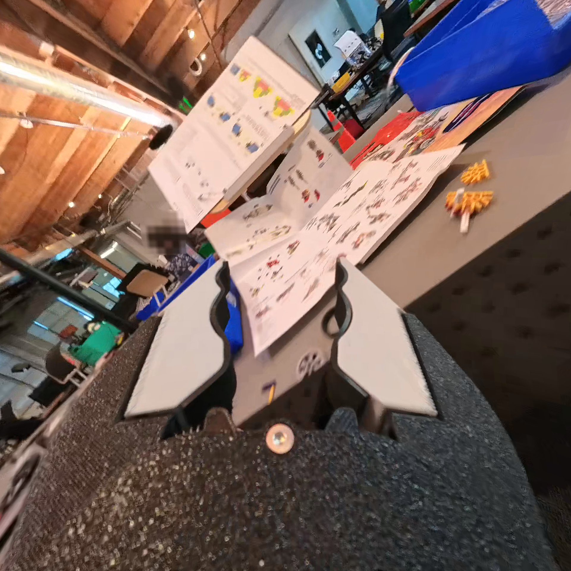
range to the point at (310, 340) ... 293 mm
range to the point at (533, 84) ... 313 mm
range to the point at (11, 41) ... 2229 mm
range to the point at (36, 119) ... 2749 mm
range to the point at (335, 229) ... 423 mm
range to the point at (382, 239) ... 304 mm
